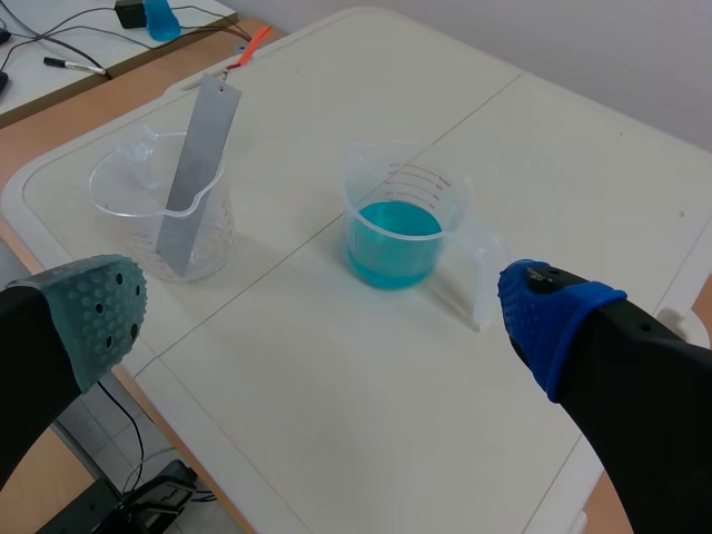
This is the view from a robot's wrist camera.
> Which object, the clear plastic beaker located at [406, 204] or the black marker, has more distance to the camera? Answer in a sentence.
Checking the clear plastic beaker located at [406, 204] against the black marker, the farther from the camera turns out to be the black marker.
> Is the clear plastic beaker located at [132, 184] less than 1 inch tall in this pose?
no
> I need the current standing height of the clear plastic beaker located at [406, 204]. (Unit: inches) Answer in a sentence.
As it sits, the clear plastic beaker located at [406, 204] is 3.2 inches tall.
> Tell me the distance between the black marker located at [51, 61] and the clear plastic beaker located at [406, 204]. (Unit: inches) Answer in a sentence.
Going straight from the black marker located at [51, 61] to the clear plastic beaker located at [406, 204] covers 36.2 inches.
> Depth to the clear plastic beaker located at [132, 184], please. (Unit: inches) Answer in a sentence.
The distance from the camera to the clear plastic beaker located at [132, 184] is 13.3 inches.
